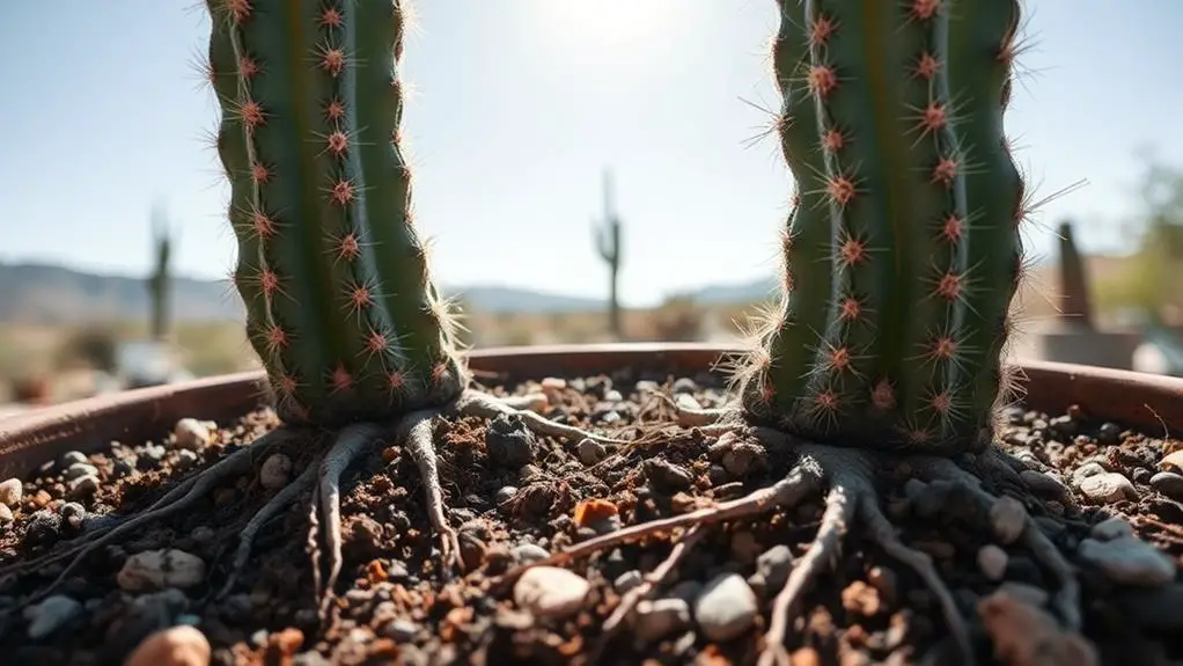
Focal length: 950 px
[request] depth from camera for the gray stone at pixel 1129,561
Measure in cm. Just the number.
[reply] 25.1
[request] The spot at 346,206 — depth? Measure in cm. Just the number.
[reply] 37.4
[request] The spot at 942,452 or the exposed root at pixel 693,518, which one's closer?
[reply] exposed root at pixel 693,518
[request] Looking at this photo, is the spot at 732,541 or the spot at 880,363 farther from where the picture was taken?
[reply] spot at 880,363
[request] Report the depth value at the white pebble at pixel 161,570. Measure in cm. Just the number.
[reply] 29.4
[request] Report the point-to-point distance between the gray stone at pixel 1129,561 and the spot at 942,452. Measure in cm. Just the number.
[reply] 8.5
